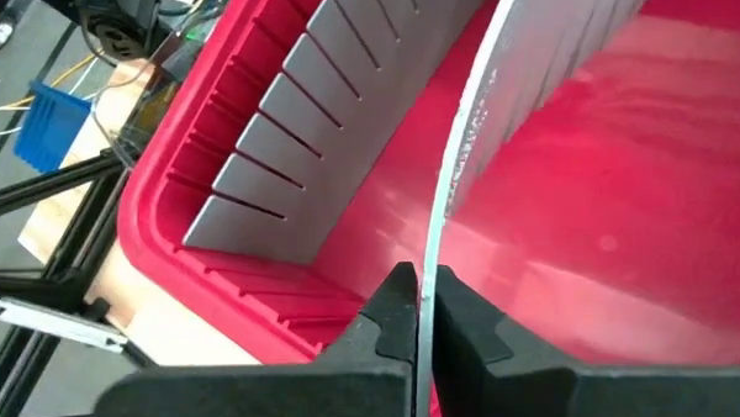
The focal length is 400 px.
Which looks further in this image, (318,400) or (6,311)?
(6,311)

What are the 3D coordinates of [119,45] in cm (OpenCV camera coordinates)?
(-29.2, -19.0, 47.1)

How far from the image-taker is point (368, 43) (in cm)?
27.8

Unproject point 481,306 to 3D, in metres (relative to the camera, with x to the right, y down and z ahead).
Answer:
(0.022, 0.019, 0.078)

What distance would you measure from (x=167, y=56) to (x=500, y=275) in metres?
0.473

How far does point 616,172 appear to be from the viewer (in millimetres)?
274

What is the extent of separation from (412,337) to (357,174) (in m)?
0.279

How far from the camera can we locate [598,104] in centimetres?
28.8

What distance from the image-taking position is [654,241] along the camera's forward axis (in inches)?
10.08

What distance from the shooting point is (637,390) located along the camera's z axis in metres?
0.034

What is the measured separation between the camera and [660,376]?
34 mm

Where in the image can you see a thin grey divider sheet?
(475, 101)

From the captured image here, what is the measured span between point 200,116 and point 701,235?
31.8 cm

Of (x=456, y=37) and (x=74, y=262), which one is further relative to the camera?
(x=74, y=262)

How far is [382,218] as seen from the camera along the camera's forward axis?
337 mm

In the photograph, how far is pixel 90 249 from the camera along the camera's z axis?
1.656ft

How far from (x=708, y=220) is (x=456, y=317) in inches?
10.54

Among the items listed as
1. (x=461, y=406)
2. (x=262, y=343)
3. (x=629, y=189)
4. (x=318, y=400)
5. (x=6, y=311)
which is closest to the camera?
(x=318, y=400)
